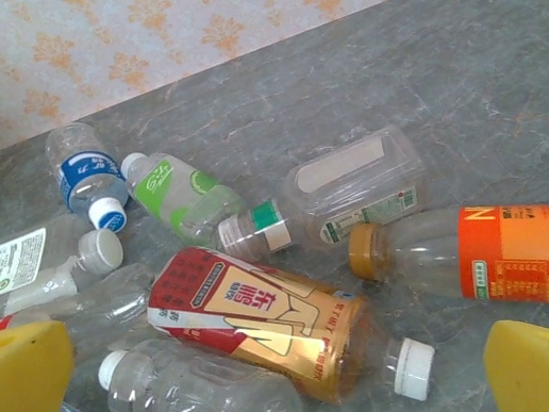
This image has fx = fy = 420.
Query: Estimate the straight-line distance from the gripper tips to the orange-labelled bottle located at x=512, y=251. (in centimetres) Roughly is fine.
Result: Approximately 19 centimetres
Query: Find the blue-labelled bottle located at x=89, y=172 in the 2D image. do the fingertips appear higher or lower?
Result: Lower
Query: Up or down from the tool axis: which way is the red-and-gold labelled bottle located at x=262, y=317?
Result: Down
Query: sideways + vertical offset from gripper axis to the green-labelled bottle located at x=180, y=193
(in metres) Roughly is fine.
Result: Left by 0.08 metres, down by 0.09 metres
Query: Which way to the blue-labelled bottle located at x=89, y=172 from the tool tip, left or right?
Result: Left
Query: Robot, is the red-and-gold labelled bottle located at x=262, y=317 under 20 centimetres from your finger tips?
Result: Yes
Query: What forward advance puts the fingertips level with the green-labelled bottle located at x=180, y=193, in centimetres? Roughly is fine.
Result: Approximately 24 centimetres
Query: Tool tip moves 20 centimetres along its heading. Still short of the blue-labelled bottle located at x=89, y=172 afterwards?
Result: Yes
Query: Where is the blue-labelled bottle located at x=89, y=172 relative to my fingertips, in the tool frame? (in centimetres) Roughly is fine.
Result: Left by 19 centimetres, down by 10 centimetres, forward by 30 centimetres
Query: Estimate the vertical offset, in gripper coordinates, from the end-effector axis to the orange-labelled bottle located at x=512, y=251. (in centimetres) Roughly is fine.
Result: Down by 6 centimetres
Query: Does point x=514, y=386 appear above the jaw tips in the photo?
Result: No
